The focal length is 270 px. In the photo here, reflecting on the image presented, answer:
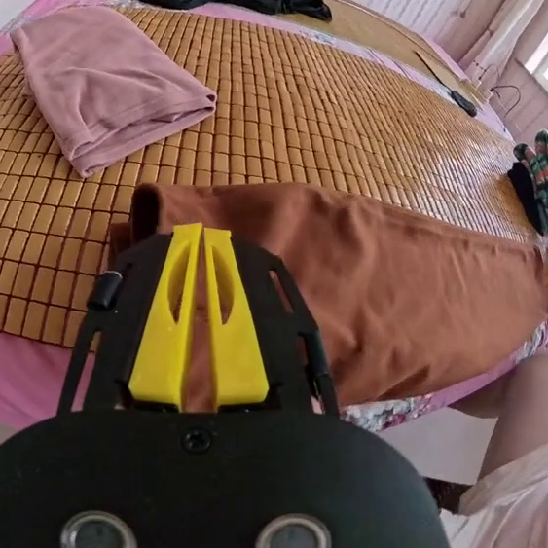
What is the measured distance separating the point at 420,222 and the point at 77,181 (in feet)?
1.943

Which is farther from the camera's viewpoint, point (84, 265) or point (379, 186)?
point (379, 186)

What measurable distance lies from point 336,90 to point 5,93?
2.627 feet

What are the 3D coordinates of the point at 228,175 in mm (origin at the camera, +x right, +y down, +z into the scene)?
(-68, -152, 403)

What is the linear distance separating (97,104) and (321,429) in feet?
1.541

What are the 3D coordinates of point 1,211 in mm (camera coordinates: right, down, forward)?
(-375, -72, 246)

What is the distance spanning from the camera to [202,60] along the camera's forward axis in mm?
492

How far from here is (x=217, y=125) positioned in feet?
1.421

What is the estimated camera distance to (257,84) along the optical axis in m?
0.516

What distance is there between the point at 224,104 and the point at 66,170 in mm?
321

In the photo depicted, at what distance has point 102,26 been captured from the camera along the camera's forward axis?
12.43 inches

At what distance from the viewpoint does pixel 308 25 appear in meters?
0.792

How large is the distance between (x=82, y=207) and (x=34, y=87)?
251 millimetres

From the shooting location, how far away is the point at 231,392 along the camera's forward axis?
0.066 metres

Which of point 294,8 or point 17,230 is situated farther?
point 294,8

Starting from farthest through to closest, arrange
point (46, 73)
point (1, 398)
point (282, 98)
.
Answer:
point (282, 98) > point (46, 73) > point (1, 398)

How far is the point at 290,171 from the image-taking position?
45.2cm

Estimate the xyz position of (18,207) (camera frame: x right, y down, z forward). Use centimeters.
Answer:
(-35.0, -7.9, 25.9)

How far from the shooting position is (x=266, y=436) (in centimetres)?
5.5

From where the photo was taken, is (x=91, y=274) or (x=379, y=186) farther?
(x=379, y=186)

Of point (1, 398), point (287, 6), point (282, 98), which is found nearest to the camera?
point (1, 398)

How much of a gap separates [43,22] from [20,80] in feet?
0.445

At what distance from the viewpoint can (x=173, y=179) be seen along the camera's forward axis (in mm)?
363
